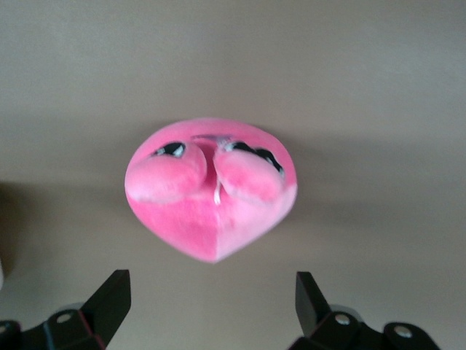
The approach-axis offset between the TCP and the toy at (211, 181) is 2.5 inches.
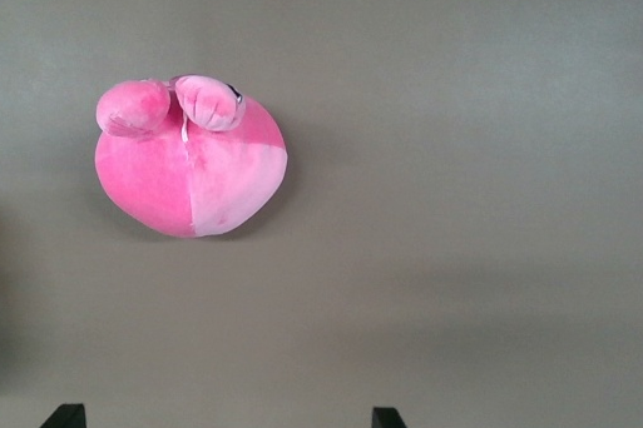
The approach-axis offset between the TCP and the toy at (192, 157) is 10.1 inches.
